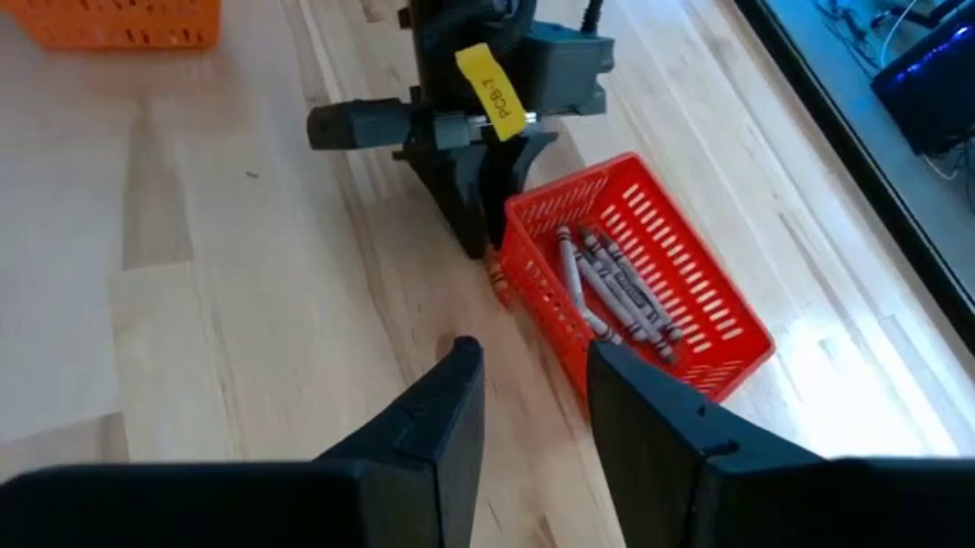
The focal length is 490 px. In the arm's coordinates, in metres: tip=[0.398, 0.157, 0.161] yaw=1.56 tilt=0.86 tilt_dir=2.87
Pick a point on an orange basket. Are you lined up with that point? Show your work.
Orange basket: pixel (611, 197)
Where the gripper would land if it went straight down: (423, 451)
Error right in the picture: about 0.118 m
Error up in the picture: about 0.171 m
Picture right, in the arm's axes = (cos(yaw), sin(yaw)) = (cos(1.56), sin(1.56)) = (0.011, 1.000)
Picture up, in the arm's axes = (-sin(yaw), cos(yaw)) = (-1.000, 0.011)
Move = error right * picture right + error up * picture up = 0.118 * (0.011, 1.000) + 0.171 * (-1.000, 0.011) = (-0.170, 0.120) m
Goal = tip + move = (0.398, 0.157) + (-0.170, 0.120) = (0.228, 0.277) m
Distance to move = sqrt((-0.170)^2 + 0.120^2) = 0.208 m
Lined up (within 0.02 m)? 0.208 >= 0.02, so no
